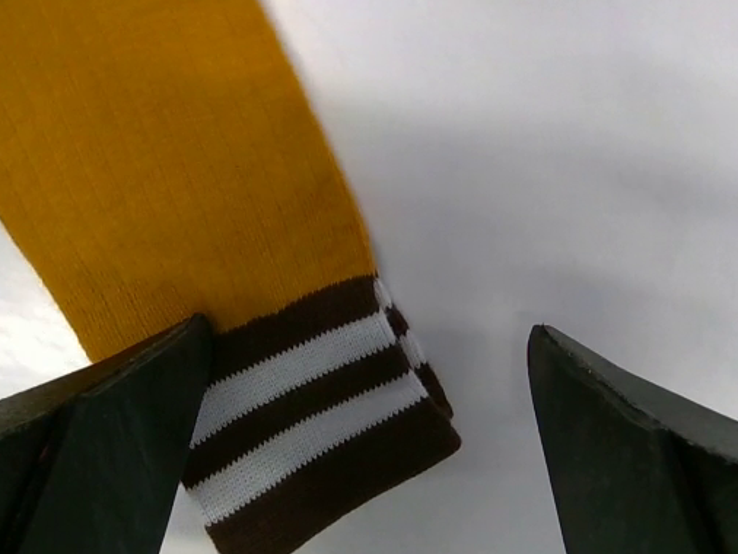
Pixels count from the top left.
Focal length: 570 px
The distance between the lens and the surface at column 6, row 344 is 151mm.
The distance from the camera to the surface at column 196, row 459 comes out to 157mm.
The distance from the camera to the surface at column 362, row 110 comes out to 149mm.
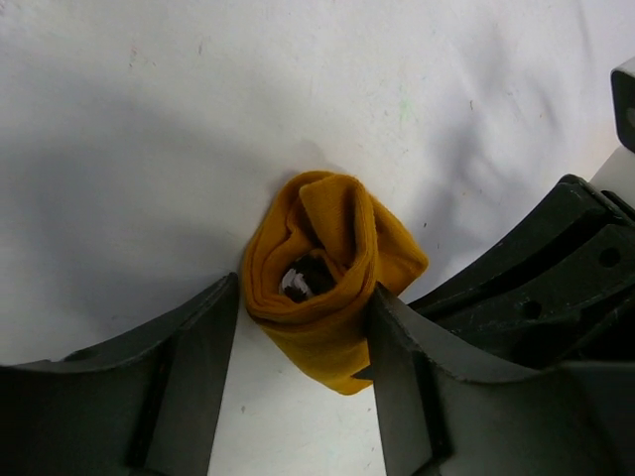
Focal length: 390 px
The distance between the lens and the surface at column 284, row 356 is 185mm.
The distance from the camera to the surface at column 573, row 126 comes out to 350mm.
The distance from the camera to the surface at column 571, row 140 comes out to 357mm.
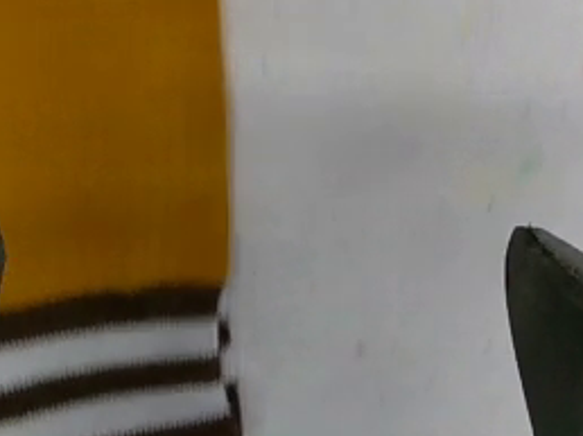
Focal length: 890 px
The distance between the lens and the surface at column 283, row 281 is 271mm.
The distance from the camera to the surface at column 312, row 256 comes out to 272mm.
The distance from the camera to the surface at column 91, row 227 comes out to 247mm.
